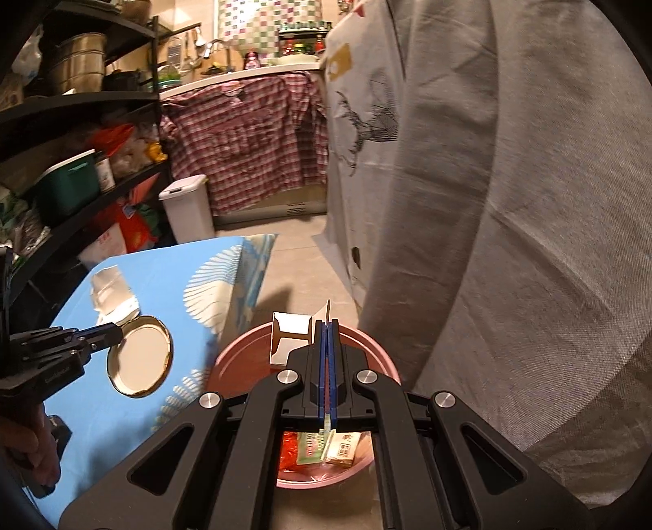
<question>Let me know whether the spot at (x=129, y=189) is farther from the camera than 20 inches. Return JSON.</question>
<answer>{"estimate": true}</answer>
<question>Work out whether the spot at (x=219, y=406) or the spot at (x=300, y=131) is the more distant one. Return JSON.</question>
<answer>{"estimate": "spot at (x=300, y=131)"}</answer>
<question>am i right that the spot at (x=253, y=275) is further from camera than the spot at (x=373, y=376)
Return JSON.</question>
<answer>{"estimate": true}</answer>
